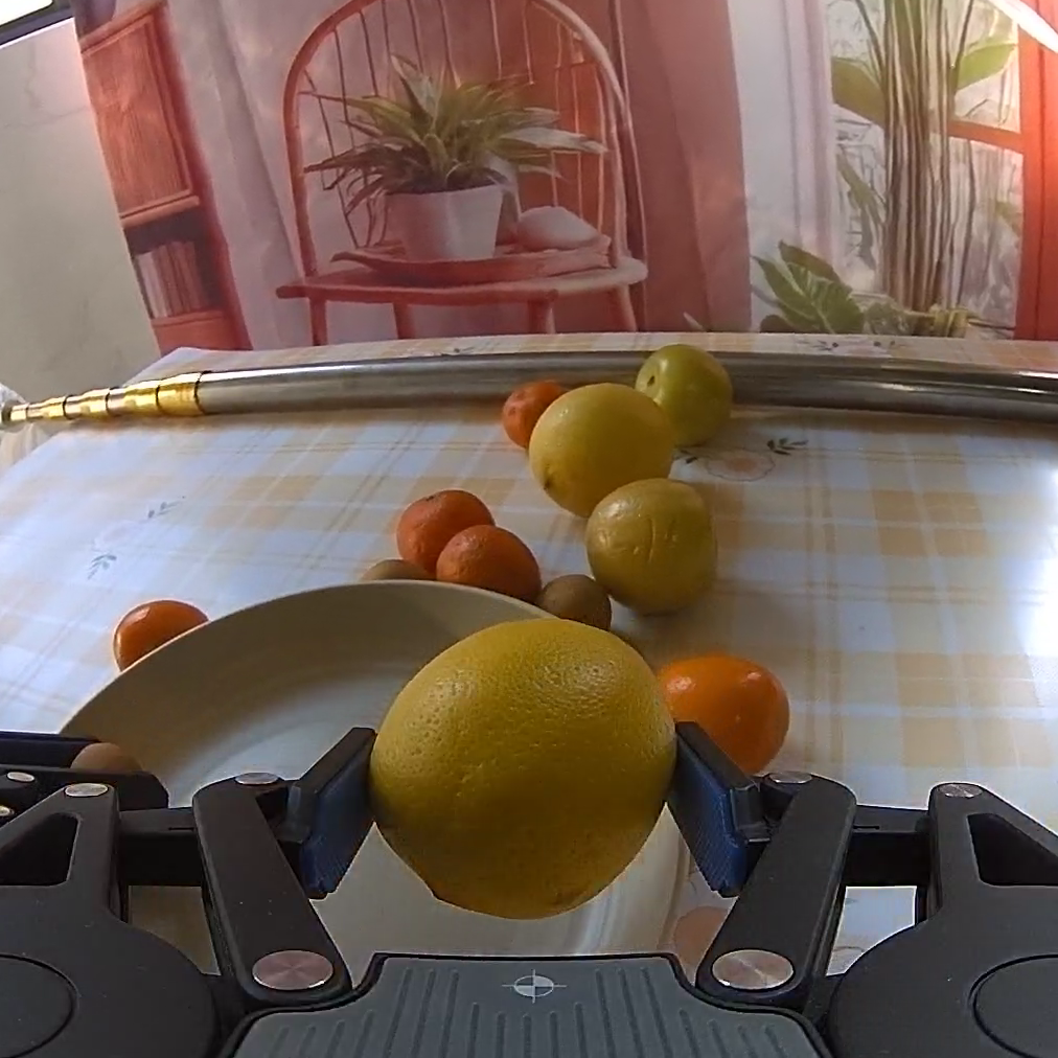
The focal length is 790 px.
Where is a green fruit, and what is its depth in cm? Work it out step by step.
Location: (679, 376)
Endpoints: (659, 349), (718, 430)
Span in pixels = √((718 - 659)² + (430 - 349)²) = 100 px
True span ≈ 4.7 cm
Distance from the camera = focal length · true span / span in pixels = 790 · 4.7 / 100 = 37.1 cm
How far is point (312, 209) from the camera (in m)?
0.85
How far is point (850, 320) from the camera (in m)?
0.72
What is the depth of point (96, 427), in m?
0.53
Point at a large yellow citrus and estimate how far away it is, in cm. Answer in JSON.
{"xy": [522, 759], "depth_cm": 11.0}
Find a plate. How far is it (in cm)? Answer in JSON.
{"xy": [260, 688], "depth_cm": 25.3}
